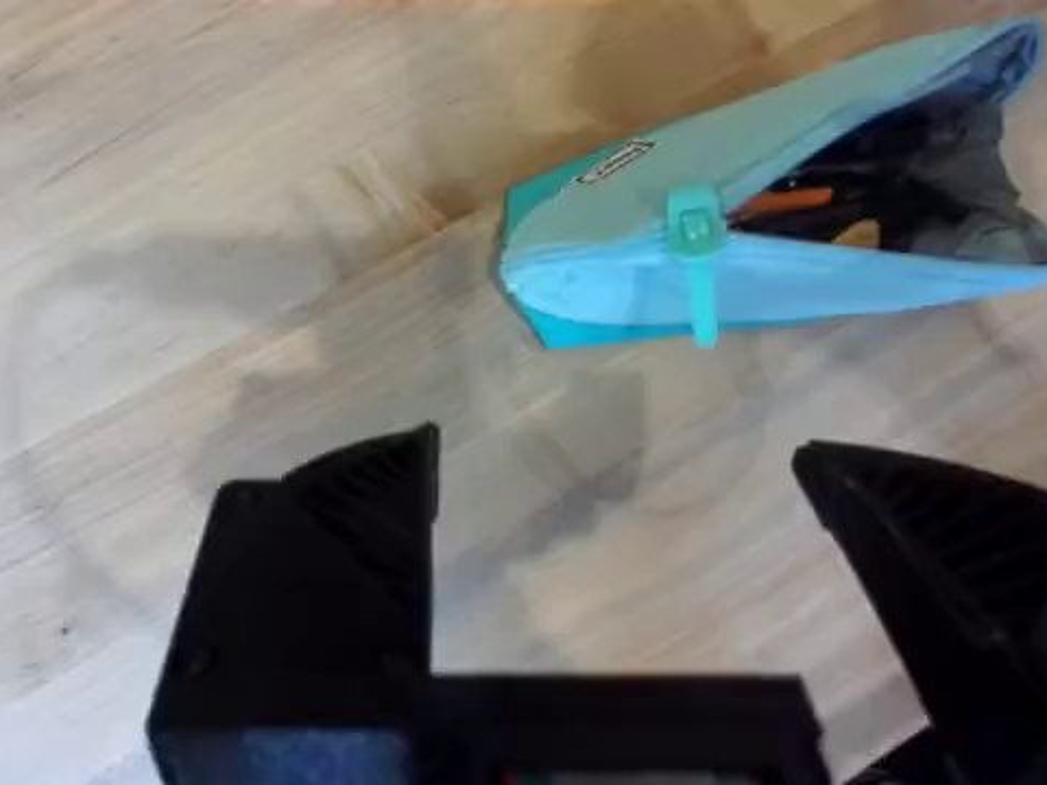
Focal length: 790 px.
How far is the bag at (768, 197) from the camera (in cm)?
35.9
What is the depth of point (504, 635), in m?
0.382
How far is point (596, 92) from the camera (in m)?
0.370
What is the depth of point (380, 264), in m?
0.356
